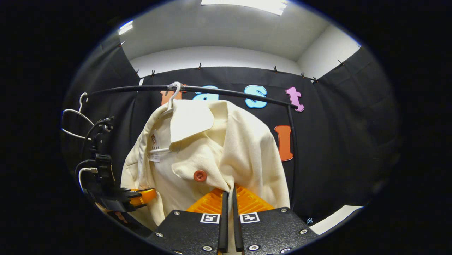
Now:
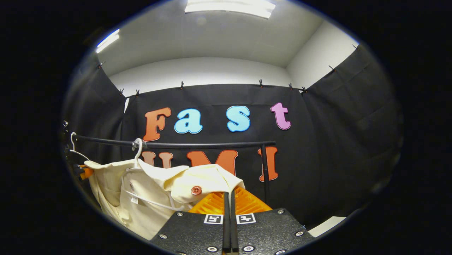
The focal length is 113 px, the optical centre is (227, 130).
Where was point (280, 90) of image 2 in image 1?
[293, 77]
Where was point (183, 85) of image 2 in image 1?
[201, 66]
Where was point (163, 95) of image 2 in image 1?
[180, 74]
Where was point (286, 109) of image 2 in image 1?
[299, 94]
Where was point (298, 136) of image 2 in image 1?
[311, 119]
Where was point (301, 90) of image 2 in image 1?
[312, 80]
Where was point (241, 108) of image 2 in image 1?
[259, 88]
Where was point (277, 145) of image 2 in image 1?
[292, 125]
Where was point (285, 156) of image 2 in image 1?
[300, 137]
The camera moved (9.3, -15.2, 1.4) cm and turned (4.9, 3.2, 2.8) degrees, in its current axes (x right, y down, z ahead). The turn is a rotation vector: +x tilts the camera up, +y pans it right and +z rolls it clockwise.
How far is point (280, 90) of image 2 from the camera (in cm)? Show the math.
Match in image 1: (293, 77)
Lens distortion: too large to triangulate
Depth by eye: about 119.8 cm
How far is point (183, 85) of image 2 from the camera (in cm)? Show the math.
Match in image 1: (201, 66)
Lens distortion: too large to triangulate
Depth by eye: about 111.3 cm
